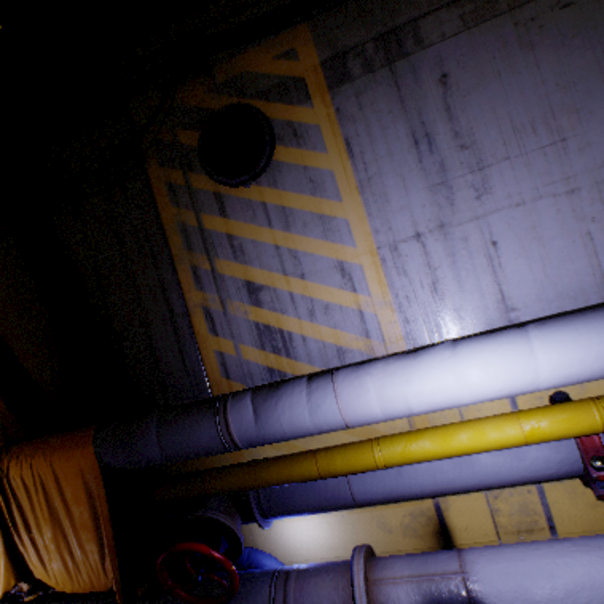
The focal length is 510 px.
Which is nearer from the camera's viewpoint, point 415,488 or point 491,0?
point 415,488

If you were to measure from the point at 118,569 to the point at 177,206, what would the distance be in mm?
3670

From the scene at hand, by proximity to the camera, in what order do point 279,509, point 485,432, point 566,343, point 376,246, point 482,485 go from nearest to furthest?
point 566,343
point 485,432
point 482,485
point 279,509
point 376,246

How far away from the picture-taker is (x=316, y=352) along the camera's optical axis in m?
5.24

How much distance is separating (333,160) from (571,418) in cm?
295

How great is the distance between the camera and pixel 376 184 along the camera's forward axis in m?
5.04

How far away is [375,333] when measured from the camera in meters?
5.11

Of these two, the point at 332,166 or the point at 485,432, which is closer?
the point at 485,432

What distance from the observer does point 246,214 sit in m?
5.30

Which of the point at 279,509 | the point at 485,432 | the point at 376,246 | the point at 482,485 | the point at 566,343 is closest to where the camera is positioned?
the point at 566,343

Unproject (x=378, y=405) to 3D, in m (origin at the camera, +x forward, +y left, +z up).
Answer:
(3.93, -0.54, -0.77)

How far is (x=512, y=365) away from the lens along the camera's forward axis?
3727mm

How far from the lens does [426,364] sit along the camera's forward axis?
3.88 meters

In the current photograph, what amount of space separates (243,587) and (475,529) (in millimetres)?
2232

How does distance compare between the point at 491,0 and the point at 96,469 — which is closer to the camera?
the point at 96,469

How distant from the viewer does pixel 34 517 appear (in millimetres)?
4616

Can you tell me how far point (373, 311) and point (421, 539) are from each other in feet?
7.40

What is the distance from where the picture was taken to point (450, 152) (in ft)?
16.1

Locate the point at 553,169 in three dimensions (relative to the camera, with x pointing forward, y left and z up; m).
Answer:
(4.75, -2.07, 1.11)

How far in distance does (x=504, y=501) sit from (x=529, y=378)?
1825mm

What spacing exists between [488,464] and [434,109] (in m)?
3.09

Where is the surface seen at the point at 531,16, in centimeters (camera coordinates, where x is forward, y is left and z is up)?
(472, -187, 239)

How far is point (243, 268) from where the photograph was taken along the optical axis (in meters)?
5.34
